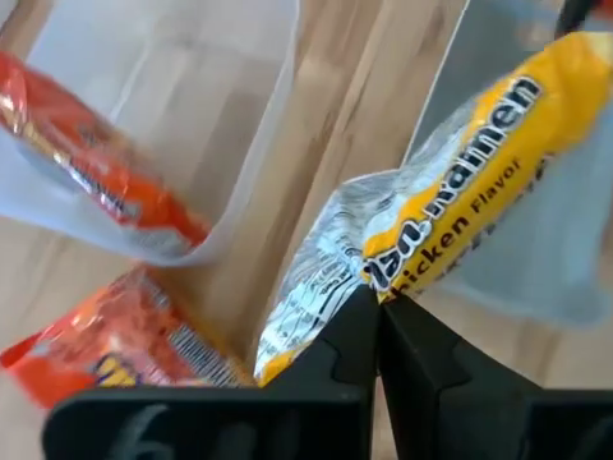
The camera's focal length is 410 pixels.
**Question:** Let me know the depth of the surface at 60,334.
**Answer:** 27.2 centimetres, roughly.

**Question:** what's the real distance the surface at 528,275 to the surface at 493,277
**Answer:** 2.7 centimetres

**Question:** The surface at 219,234 farther than the surface at 528,141 by?
**Answer:** About 21.3 centimetres.

**Question:** For the surface at 528,275 and the surface at 155,183, whose distance to the camera is larger?
**Answer:** The surface at 528,275 is the more distant one.

**Question:** Please give distance of the surface at 60,334 from the surface at 155,183.
**Answer:** Close to 13.5 centimetres.

**Question:** Check whether the surface at 493,277 lies at a greater depth than the surface at 298,293.
**Answer:** Yes.

**Question:** What is the Euclidean distance between the surface at 298,293 and the surface at 219,234?
**Answer:** Around 19.8 centimetres, point to point.

